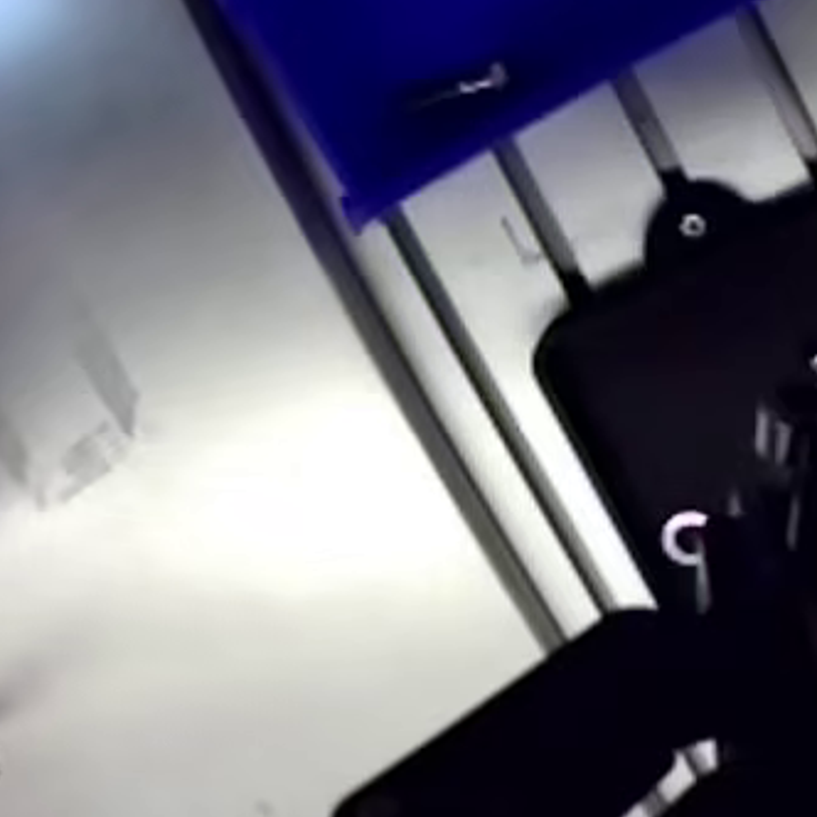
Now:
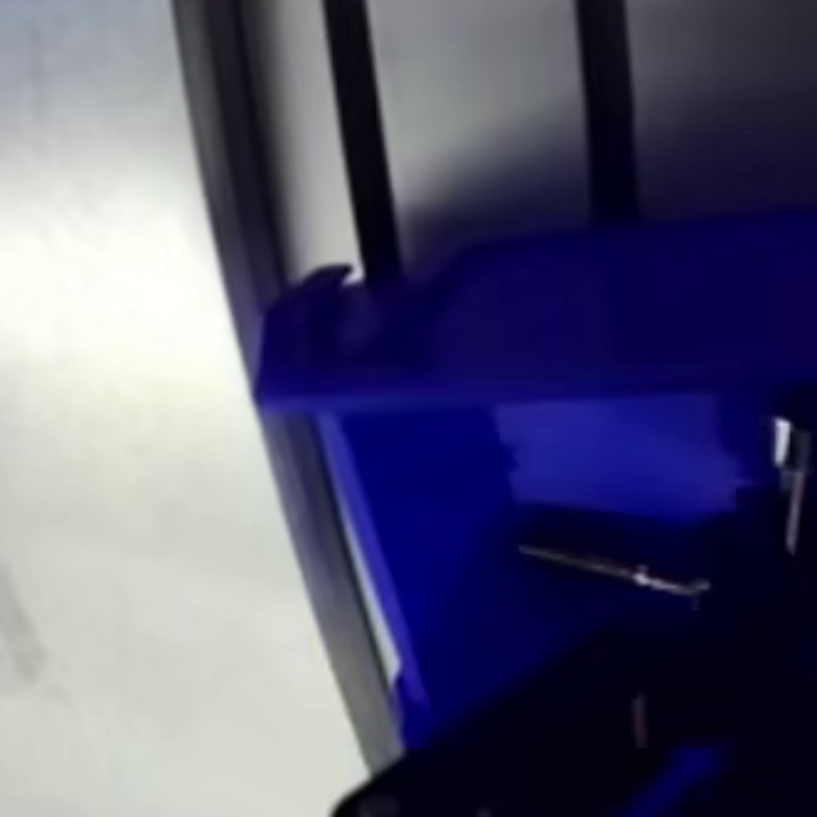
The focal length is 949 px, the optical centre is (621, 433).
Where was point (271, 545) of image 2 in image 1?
[262, 186]
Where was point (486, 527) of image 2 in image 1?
[372, 99]
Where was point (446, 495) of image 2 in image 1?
[340, 75]
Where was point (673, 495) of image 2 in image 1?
[470, 43]
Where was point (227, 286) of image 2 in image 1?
[205, 36]
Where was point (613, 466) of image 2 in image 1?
[432, 42]
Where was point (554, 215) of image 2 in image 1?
out of view
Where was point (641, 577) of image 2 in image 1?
[466, 88]
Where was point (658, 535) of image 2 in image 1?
[471, 69]
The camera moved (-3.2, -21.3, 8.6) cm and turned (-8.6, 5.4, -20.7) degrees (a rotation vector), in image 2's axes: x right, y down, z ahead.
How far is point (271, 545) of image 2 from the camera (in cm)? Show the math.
In image 1: (262, 186)
Lens distortion: too large to triangulate
Depth by eye ≈ 21.1 cm
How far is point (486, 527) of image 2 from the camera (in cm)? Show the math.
In image 1: (372, 99)
Lens distortion: too large to triangulate
Depth by eye ≈ 19.9 cm
